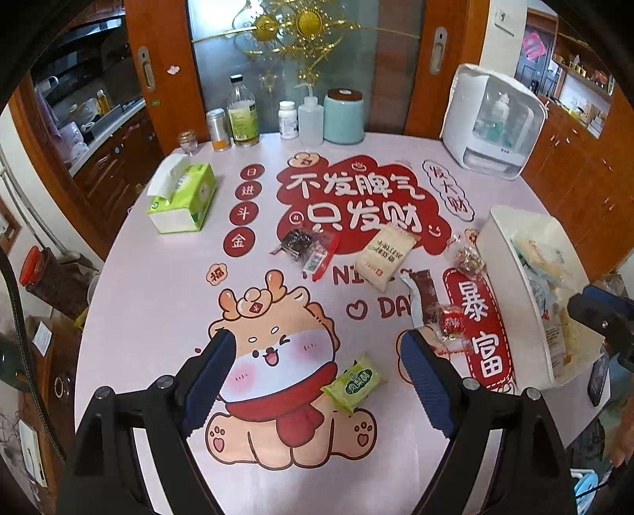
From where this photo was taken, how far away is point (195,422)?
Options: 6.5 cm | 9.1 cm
6.5 cm
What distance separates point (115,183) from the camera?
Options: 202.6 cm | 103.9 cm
103.9 cm
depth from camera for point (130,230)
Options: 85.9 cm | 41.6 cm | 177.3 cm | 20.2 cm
41.6 cm
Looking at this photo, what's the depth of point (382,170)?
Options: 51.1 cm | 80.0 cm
51.1 cm
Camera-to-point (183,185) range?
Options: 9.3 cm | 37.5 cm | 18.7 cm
37.5 cm
